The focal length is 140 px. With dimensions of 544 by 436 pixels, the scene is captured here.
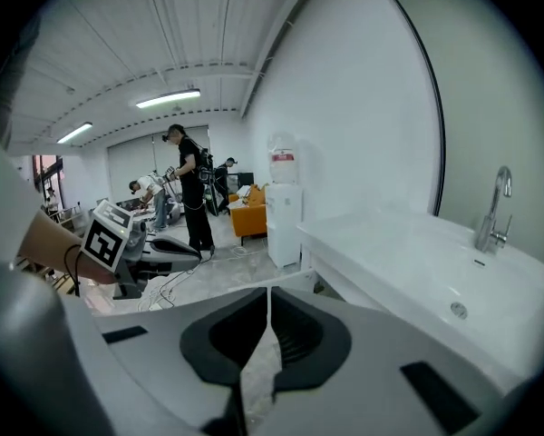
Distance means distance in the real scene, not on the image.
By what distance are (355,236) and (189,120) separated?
469.3 cm

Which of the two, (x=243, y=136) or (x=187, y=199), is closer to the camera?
(x=187, y=199)

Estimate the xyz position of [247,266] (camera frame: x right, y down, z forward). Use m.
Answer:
(-0.279, 0.566, 1.533)

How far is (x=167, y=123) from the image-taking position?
9.584ft

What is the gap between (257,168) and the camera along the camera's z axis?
117.41 inches

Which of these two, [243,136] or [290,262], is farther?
[243,136]

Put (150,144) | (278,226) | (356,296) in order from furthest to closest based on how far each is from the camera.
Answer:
(150,144) > (278,226) > (356,296)

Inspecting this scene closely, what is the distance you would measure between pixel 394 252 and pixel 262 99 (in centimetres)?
281.8

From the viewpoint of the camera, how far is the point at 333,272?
1.103ft

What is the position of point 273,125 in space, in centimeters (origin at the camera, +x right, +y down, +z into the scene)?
(2.5, -131.1, 175.8)

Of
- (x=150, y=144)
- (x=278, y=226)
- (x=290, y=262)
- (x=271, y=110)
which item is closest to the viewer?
(x=278, y=226)

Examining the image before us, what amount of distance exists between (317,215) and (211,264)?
53.56 inches

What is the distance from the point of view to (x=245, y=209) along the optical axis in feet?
5.952

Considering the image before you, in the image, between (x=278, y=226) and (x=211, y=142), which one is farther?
(x=211, y=142)

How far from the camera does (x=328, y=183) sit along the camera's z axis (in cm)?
97.6

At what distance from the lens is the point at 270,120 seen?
183.2 centimetres

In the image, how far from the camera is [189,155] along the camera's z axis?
1.334 m

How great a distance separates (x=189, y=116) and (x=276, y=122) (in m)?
3.166

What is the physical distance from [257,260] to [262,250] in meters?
0.231

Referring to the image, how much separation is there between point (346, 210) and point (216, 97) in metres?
3.664

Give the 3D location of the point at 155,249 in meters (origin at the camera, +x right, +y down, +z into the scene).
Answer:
(-0.203, 0.054, 0.193)

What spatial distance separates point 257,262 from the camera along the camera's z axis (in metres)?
1.601

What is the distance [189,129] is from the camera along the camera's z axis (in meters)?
3.238
